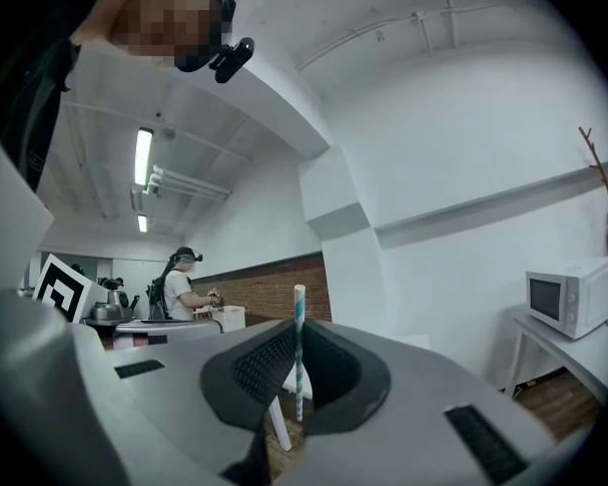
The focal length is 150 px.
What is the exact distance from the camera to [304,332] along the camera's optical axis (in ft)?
0.323

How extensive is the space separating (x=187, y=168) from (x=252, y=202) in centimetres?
160.1

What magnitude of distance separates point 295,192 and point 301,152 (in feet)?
1.466

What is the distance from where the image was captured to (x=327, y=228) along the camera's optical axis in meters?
1.068

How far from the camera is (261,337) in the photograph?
7.7cm

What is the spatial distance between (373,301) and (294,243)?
825 mm

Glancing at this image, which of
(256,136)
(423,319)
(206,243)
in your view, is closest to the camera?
(423,319)

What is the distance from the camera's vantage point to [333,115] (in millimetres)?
1251

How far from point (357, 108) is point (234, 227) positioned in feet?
7.054

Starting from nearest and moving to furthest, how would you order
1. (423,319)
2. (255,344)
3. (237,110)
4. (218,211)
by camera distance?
(255,344) → (423,319) → (237,110) → (218,211)

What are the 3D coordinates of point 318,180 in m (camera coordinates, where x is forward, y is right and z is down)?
(1.058, 0.104, -0.455)

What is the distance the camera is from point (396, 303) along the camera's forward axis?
931 millimetres

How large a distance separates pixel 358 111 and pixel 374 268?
1.380 metres

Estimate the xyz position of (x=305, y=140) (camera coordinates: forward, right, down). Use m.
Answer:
(0.957, 0.009, -0.729)

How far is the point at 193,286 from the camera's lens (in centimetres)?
395.8

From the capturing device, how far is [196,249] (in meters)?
3.439

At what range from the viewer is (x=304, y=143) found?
984 millimetres

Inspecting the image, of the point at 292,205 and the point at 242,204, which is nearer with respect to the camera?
the point at 292,205

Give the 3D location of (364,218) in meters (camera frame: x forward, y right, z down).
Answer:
(0.921, 0.383, -0.153)

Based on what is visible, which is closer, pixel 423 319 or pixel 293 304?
pixel 423 319

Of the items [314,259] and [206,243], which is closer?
[314,259]

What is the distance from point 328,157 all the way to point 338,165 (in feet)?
0.410

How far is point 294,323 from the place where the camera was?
98 mm
